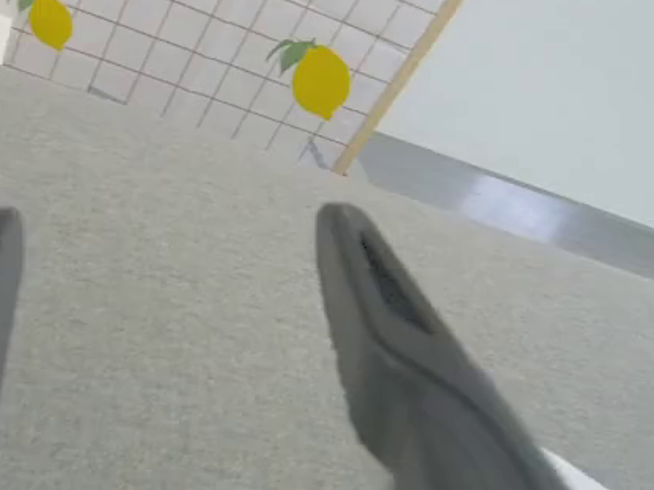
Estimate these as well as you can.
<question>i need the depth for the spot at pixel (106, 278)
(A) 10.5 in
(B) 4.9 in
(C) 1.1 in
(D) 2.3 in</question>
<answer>A</answer>
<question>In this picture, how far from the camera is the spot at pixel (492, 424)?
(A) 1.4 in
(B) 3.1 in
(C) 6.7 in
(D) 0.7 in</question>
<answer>B</answer>
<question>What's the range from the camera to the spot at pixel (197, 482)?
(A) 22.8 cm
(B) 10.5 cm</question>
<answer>A</answer>
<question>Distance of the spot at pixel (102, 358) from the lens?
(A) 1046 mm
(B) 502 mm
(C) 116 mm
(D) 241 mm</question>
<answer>D</answer>
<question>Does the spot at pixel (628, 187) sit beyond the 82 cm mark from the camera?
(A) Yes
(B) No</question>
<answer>A</answer>
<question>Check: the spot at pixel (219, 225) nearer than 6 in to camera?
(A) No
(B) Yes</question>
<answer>A</answer>
